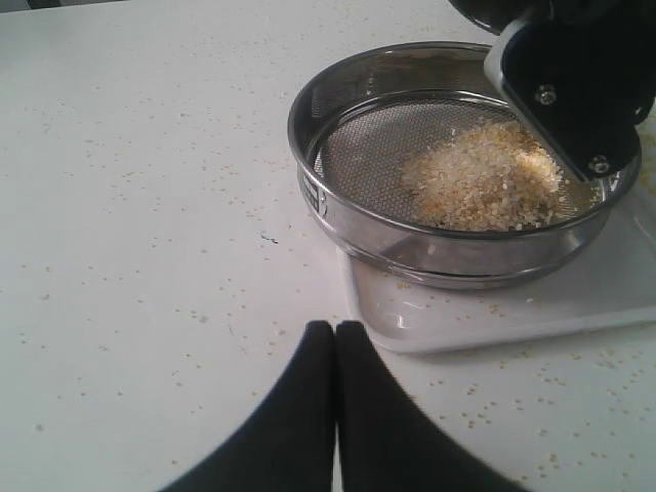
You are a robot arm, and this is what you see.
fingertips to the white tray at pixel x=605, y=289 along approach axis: 15.2 centimetres
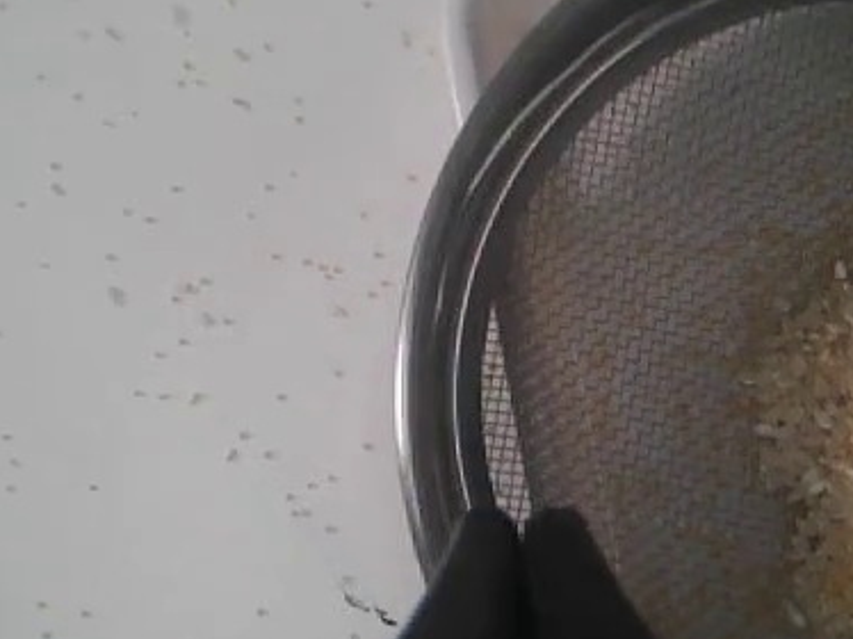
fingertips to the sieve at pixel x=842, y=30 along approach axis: 17.0 centimetres
